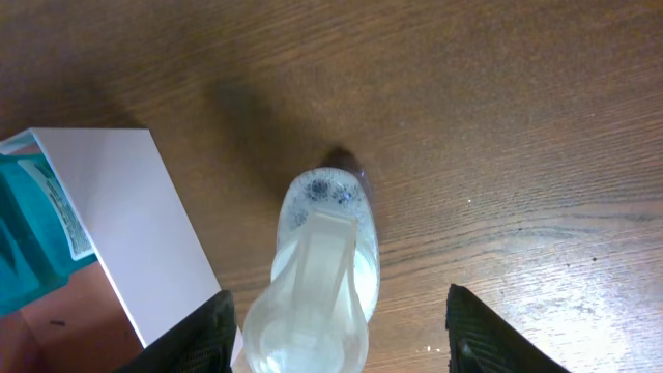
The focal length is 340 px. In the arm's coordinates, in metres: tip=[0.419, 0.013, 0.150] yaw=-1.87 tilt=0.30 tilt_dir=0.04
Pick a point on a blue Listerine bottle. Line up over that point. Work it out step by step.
Blue Listerine bottle: pixel (47, 250)
Going straight down, the gripper lands at: (351, 202)
Offset right in the picture ≈ -0.140 m
Offset up in the picture ≈ -0.005 m
Picture right, in the arm's axes = (cos(yaw), sin(yaw)) = (cos(-1.87), sin(-1.87)) = (-0.295, -0.956)
Picture up, in the arm's axes = (-sin(yaw), cos(yaw)) = (0.956, -0.295)
Move = offset right × picture right + offset up × picture up = -0.140 × (-0.295, -0.956) + (-0.005) × (0.956, -0.295) = (0.037, 0.135) m
Target = tip + move = (0.419, 0.013) + (0.037, 0.135) = (0.456, 0.148) m
Distance to move = √(0.037² + 0.135²) = 0.140 m
Lined up before moving (within 0.02 m)? 0.140 ≥ 0.02, so no
